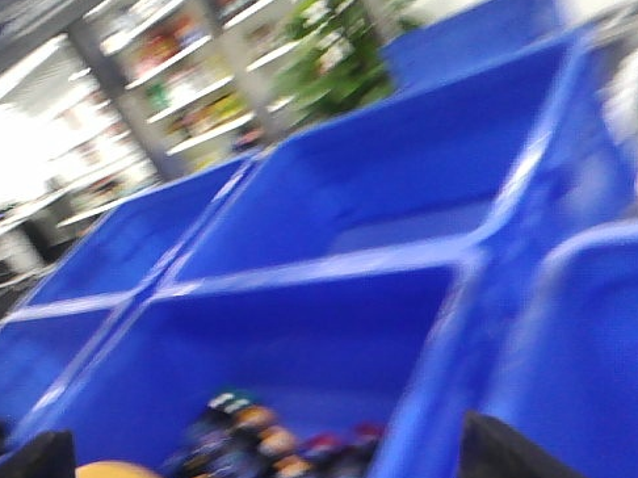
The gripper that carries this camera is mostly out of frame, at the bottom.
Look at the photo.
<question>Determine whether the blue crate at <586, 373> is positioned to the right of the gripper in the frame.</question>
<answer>yes</answer>
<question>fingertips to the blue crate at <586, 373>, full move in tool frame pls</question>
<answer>7.2 inches right, then 3.9 inches down, then 9.1 inches forward</answer>
